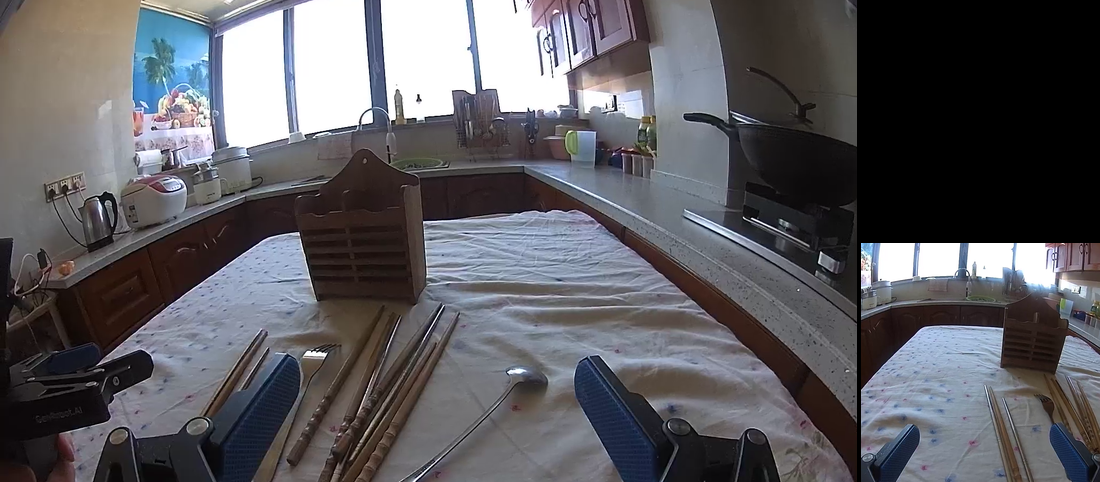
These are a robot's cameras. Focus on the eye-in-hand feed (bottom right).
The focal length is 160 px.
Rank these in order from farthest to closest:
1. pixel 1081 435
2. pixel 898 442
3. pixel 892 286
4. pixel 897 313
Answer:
pixel 892 286 → pixel 897 313 → pixel 1081 435 → pixel 898 442

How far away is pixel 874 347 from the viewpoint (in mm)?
1124

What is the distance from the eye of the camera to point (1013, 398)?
26.7 cm

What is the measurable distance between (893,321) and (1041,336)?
1491 millimetres

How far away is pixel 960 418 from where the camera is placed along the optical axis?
0.711 ft

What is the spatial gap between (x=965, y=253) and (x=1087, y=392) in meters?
2.12

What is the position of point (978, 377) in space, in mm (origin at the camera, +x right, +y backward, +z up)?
(-3, -321, -31)

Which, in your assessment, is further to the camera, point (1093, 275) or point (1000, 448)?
point (1093, 275)

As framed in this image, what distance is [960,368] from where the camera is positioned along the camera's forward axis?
0.35 metres

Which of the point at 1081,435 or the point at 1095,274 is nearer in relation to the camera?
the point at 1081,435

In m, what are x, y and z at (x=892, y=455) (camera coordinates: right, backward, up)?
(-0.047, -0.063, -0.048)

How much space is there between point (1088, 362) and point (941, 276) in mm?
2014

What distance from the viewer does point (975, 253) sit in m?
1.72

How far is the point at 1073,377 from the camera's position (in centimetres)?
34.9

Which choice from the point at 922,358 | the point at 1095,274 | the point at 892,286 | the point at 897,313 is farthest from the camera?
the point at 892,286

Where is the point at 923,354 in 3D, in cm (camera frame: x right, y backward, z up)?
(-15.4, -41.0, 2.4)

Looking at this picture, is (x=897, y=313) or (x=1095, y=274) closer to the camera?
(x=1095, y=274)

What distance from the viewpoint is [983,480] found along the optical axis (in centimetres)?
13.3

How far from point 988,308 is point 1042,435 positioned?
131.7cm

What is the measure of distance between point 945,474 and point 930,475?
17mm

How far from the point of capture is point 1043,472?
0.14m

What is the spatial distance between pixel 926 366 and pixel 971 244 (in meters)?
2.06

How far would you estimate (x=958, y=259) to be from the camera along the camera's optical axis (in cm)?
176.4
